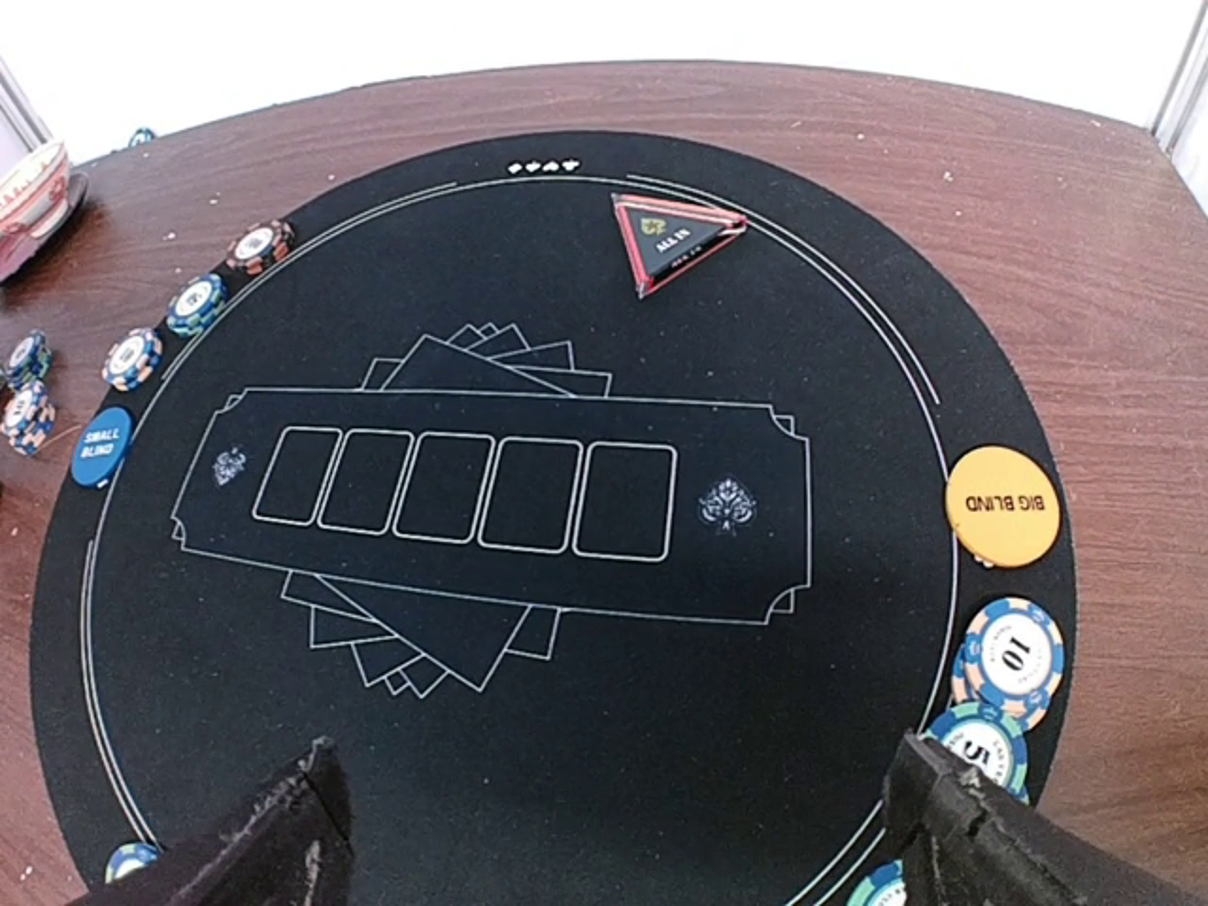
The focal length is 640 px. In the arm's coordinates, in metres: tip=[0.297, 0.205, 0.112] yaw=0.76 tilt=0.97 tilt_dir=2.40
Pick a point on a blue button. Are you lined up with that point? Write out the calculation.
Blue button: at (102, 444)
Spot straight below the gripper: (660, 798)
Offset right in the picture ≈ -0.291 m
Offset up in the picture ≈ 0.147 m
Picture right, in the arm's axes = (cos(yaw), sin(yaw)) = (cos(0.76), sin(0.76)) = (0.725, 0.689)
Picture up, in the arm's axes = (-sin(yaw), cos(yaw)) = (-0.689, 0.725)
Move = offset right × picture right + offset up × picture up = -0.291 × (0.725, 0.689) + 0.147 × (-0.689, 0.725) = (-0.312, -0.094) m
Goal = tip + move = (0.297, 0.205) + (-0.312, -0.094) = (-0.015, 0.111) m
Distance to move = √((-0.312)² + (-0.094)²) = 0.326 m
Lined up (within 0.02 m)? 0.326 ≥ 0.02, so no
